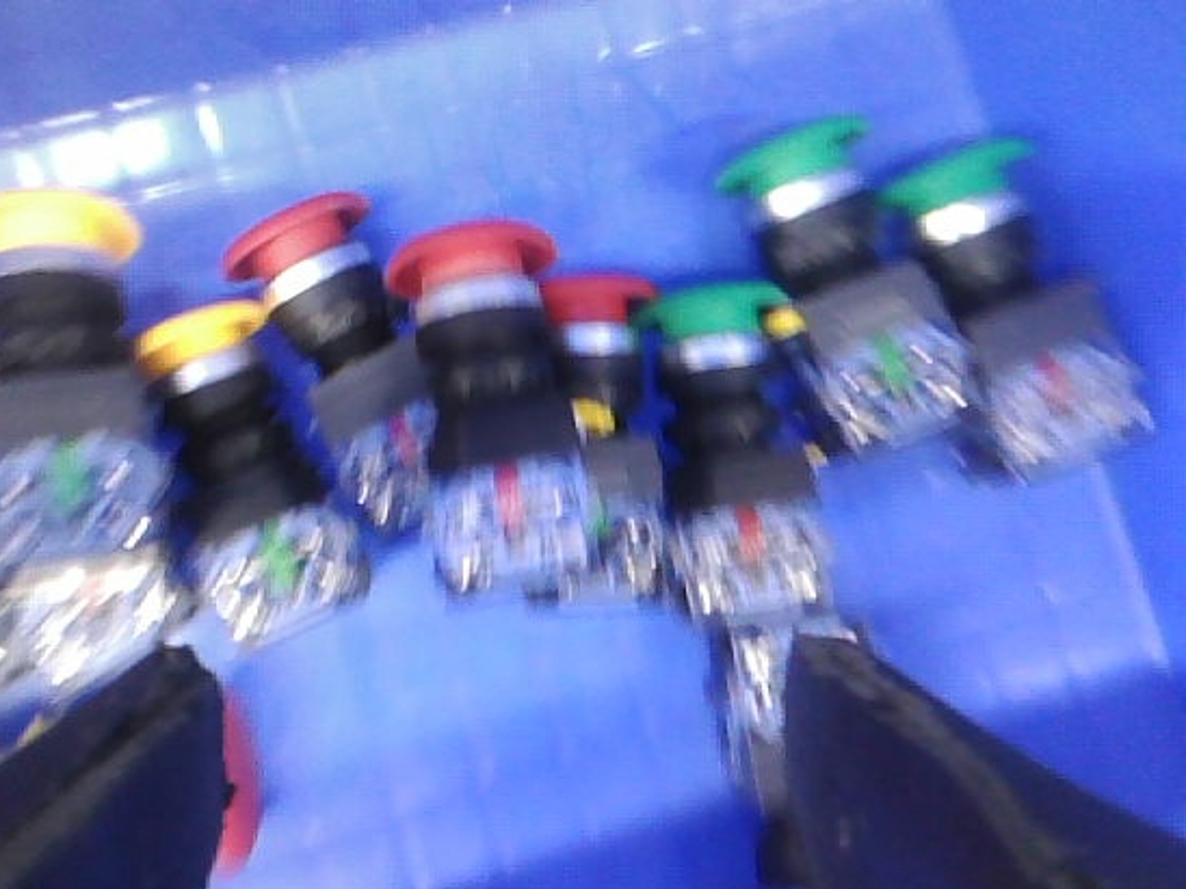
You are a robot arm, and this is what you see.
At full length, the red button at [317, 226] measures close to thirty-six millimetres.
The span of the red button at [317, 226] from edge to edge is eleven millimetres.
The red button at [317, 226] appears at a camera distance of two hundred forty-two millimetres.
